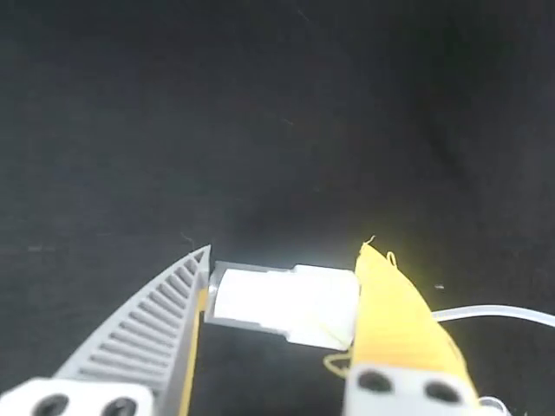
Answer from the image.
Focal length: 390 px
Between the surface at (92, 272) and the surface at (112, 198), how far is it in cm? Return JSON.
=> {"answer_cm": 2.9}
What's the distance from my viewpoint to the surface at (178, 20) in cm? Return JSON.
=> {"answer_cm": 14.4}
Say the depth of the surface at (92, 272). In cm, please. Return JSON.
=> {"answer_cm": 14.9}
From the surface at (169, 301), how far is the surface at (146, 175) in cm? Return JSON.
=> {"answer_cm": 6.2}
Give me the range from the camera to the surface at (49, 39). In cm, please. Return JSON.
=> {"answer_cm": 14.1}
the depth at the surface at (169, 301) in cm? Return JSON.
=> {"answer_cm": 10.1}
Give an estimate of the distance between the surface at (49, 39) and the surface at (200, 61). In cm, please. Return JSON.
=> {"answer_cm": 5.4}
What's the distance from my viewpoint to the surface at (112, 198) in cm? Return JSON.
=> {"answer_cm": 14.7}
